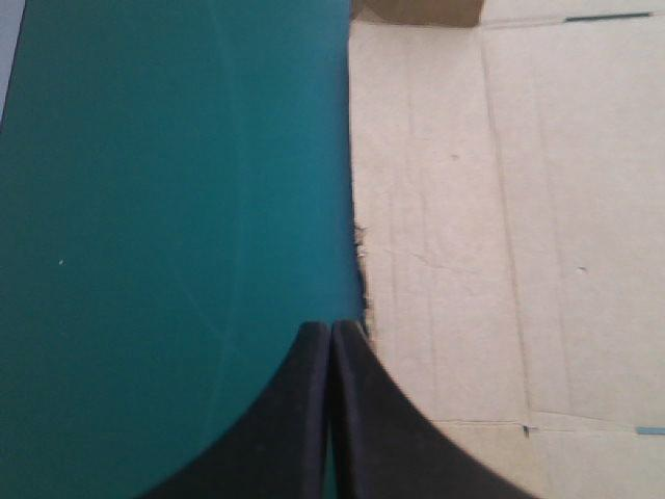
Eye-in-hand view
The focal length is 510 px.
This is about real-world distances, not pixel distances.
Judging from the image, how far is the spot at pixel [380, 416] from the spot at pixel [175, 204]?
Around 30.6 centimeters.
Estimate depth: the spot at pixel [175, 204].
Around 35.9 centimeters.
What's the as-the-crow-flies distance from the spot at pixel [430, 398] to the spot at pixel [362, 124]?
Around 18.5 centimeters.
For this image, determine the depth of the spot at pixel [380, 416].
Around 7.8 centimeters.
